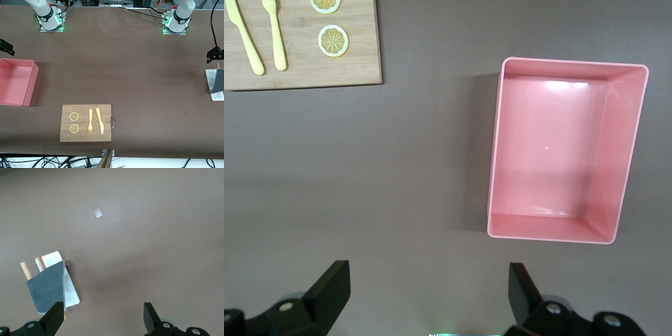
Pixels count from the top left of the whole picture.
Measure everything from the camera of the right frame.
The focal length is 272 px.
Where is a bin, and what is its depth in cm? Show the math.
Location: (623, 154)
Edge pixels: (558, 240), (574, 61)
Size in the image = sqrt((574 - 558)^2 + (240 - 61)^2) = 180 px
True size: about 32.0 cm
Depth = focal length * true size / size in the image = 272 * 32.0 / 180 = 48.4 cm
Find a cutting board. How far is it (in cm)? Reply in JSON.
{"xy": [329, 69], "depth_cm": 53.8}
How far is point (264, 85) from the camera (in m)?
0.548
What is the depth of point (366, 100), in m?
0.555
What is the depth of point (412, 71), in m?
0.540
